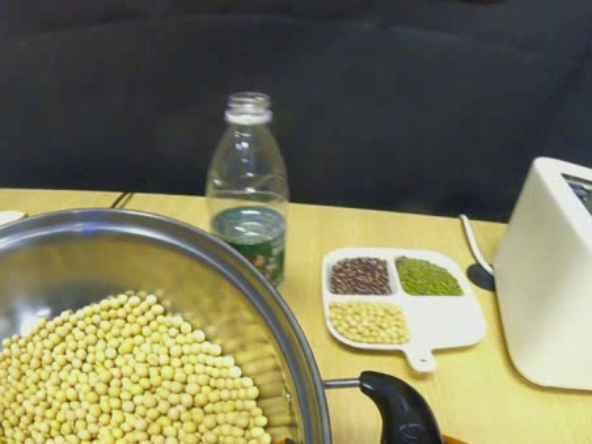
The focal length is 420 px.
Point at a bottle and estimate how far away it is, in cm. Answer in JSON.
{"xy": [246, 194], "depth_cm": 27.6}
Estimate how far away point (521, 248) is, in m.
0.39
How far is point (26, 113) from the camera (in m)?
0.48
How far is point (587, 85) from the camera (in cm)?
52.6
